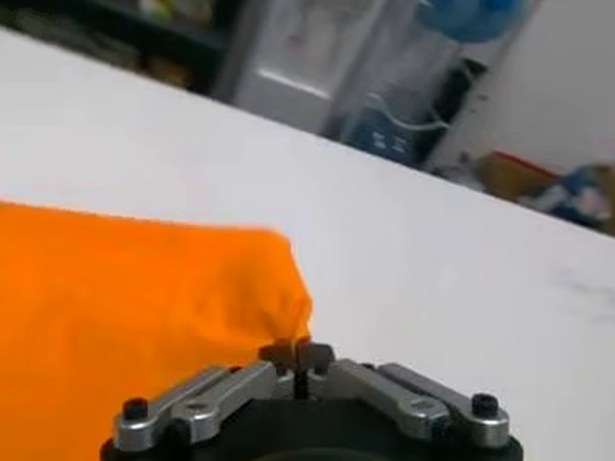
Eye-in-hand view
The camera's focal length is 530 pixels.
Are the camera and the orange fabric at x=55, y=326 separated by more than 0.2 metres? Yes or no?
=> yes
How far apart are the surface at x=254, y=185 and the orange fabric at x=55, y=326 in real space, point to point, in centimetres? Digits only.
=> 28
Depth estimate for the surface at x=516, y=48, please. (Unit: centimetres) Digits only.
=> 196
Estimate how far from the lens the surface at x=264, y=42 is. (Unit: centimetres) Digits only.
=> 152
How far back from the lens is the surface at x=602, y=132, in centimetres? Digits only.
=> 221
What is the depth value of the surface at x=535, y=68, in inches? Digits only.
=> 79
